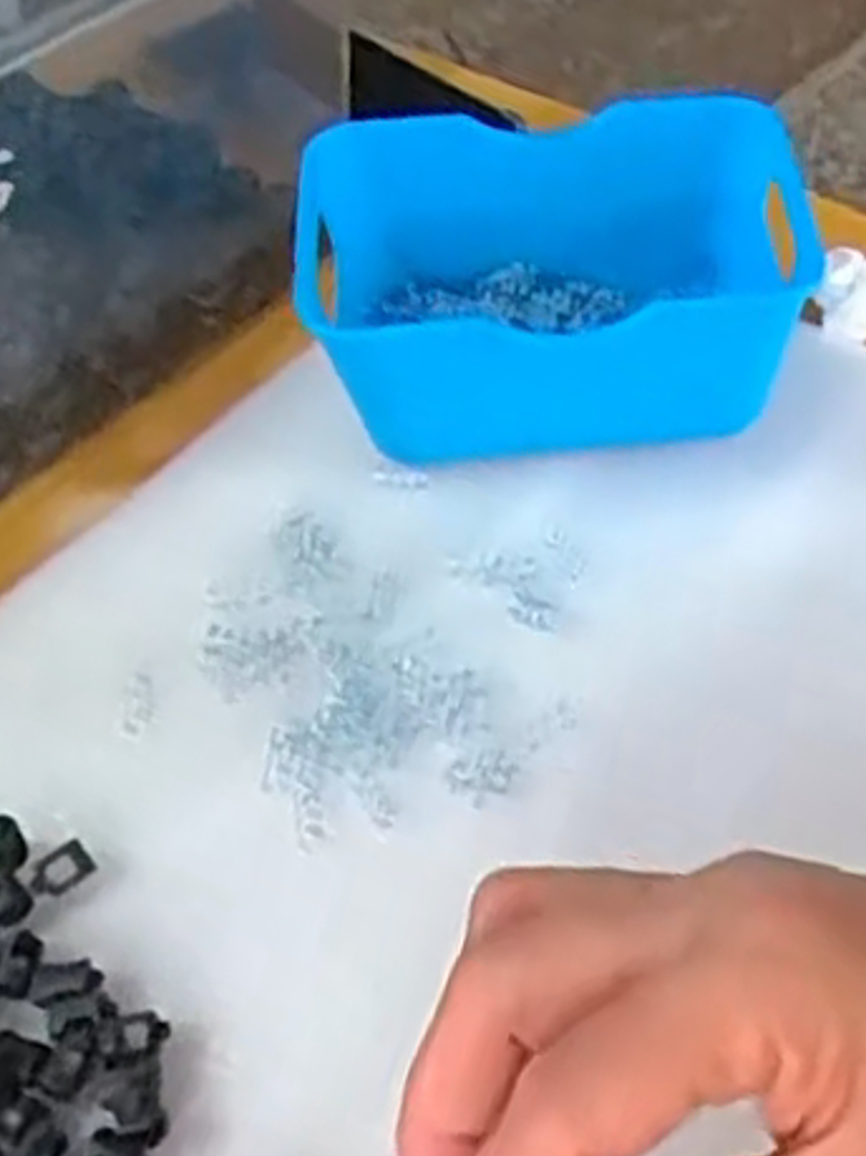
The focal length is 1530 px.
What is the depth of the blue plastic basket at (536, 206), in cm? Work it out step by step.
Endpoints: (293, 302), (825, 259)
Real span ≈ 16.4 cm
Apparent span = √((825 − 293)² + (302 − 259)²) = 534 px
Depth = focal length × real span ÷ apparent span = 1530 × 16.4 ÷ 534 = 47.0 cm
